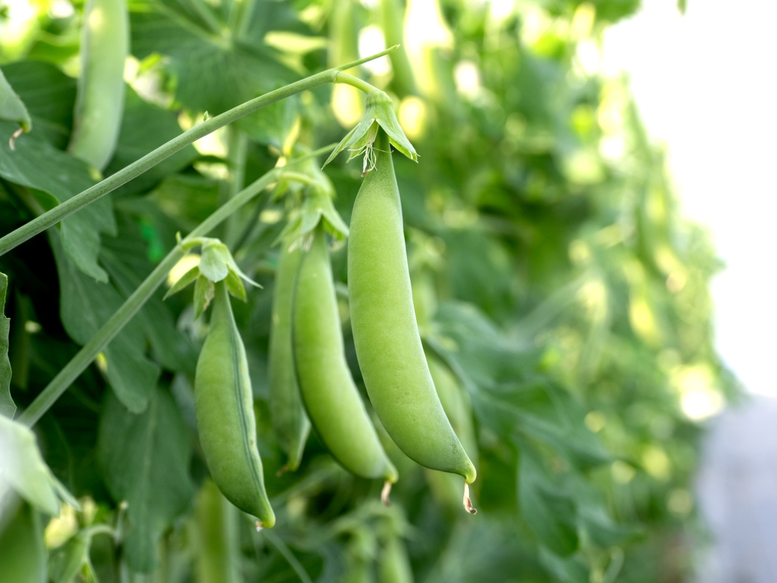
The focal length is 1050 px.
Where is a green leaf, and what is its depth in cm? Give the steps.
Location: (145, 471)
Edges: (150, 571), (151, 393)
Size in pixels = √((151 - 150)² + (571 - 393)²) = 178 px
Real size ≈ 5.0 cm
Distance = focal length · real size / size in pixels = 1050 · 5.0 / 178 = 29.5 cm
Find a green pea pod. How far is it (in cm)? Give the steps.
Location: (395, 329)
Edges: (379, 133), (469, 509)
Size in pixels = √((469 - 379)² + (509 - 133)²) = 387 px
Real size ≈ 8.1 cm
Distance = focal length · real size / size in pixels = 1050 · 8.1 / 387 = 22.0 cm
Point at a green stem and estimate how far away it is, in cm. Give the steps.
Location: (144, 296)
Edges: (18, 420), (333, 144)
Size in pixels = √((333 - 18)² + (420 - 144)²) = 419 px
Real size ≈ 9.6 cm
Distance = focal length · real size / size in pixels = 1050 · 9.6 / 419 = 24.1 cm
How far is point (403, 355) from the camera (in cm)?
21.9
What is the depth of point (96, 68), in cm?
28.4
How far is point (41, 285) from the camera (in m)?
0.28
